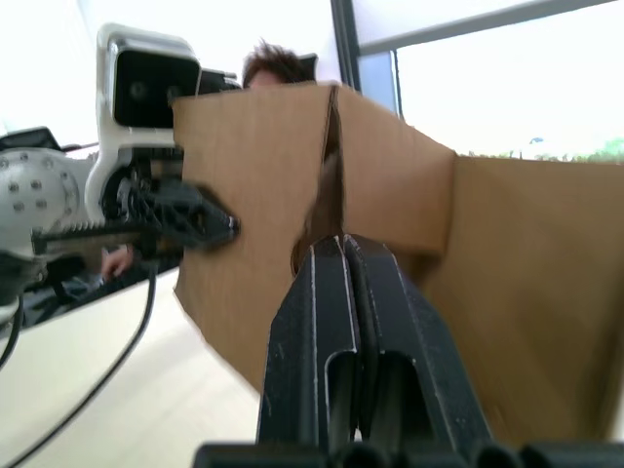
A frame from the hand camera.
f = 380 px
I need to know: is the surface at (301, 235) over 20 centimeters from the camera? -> No.
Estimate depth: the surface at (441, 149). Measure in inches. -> It's roughly 5.1 inches from the lens.
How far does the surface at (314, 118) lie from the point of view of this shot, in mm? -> Around 104 millimeters.
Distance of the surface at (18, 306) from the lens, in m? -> Around 0.262 meters.
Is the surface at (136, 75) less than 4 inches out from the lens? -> No.
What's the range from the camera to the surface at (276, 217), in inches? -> It's 4.7 inches away.
